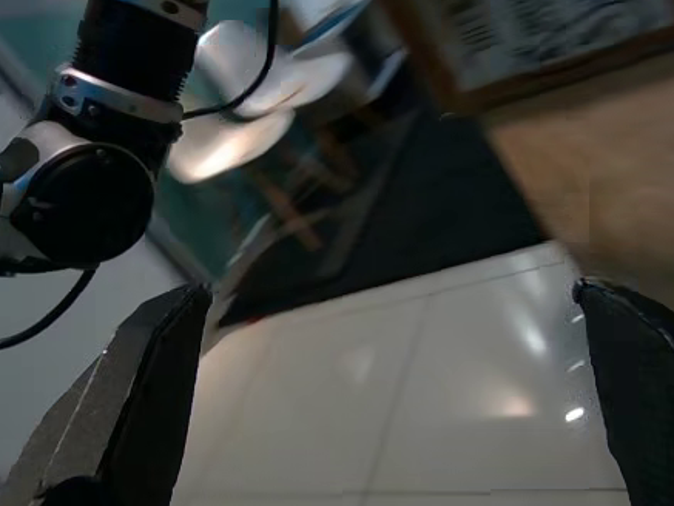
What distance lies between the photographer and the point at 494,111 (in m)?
0.406

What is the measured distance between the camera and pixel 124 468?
71 millimetres

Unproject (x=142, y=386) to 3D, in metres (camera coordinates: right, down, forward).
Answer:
(-0.024, 0.016, 0.079)

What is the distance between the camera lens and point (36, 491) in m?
0.066

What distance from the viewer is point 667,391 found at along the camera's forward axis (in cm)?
8.1

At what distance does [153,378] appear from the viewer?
82mm

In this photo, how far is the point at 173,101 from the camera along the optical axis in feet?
1.152

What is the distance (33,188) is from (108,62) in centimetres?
7.8

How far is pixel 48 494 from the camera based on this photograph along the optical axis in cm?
6.5

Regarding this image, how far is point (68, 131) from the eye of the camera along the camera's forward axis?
329 mm

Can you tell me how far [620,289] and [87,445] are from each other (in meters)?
0.084

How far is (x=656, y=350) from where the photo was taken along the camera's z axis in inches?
3.31

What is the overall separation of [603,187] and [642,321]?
0.609 ft

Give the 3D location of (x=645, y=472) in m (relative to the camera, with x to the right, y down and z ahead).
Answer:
(0.043, 0.030, 0.088)

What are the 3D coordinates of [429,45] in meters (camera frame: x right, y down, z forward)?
(0.061, -0.136, 0.399)
